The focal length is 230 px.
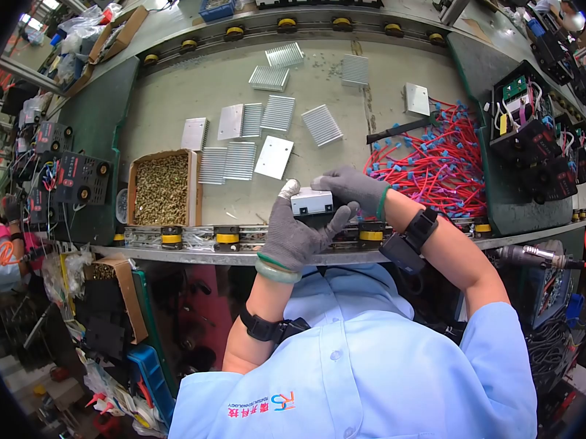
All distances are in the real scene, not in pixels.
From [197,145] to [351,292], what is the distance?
1.556 feet

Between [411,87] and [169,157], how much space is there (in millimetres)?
631

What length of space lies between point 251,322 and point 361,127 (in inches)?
17.77

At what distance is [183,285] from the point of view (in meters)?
0.743

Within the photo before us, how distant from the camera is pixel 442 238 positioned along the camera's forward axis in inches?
10.28

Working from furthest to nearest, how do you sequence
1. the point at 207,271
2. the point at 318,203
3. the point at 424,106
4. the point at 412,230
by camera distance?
1. the point at 207,271
2. the point at 424,106
3. the point at 318,203
4. the point at 412,230

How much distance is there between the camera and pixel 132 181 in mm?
486

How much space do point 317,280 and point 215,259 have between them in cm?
21.9

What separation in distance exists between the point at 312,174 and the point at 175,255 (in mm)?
346

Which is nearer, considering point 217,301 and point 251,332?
point 251,332

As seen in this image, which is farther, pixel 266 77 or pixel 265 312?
pixel 266 77

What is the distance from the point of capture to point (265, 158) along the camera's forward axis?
463 millimetres

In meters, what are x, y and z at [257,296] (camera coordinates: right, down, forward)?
(-0.052, 0.113, 0.313)

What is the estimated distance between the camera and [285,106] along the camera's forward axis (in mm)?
454

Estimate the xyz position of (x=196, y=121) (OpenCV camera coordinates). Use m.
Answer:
(-0.241, -0.243, 0.483)

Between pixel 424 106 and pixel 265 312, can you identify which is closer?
pixel 265 312

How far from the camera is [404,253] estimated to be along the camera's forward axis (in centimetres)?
28.9

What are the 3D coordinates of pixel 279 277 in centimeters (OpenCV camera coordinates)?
(-1.8, 8.0, 30.1)

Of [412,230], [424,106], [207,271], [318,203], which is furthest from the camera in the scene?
[207,271]

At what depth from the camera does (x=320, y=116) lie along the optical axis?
453mm

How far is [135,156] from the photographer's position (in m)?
0.542

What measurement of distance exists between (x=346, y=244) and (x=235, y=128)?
34.5cm

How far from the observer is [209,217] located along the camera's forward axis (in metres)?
0.511
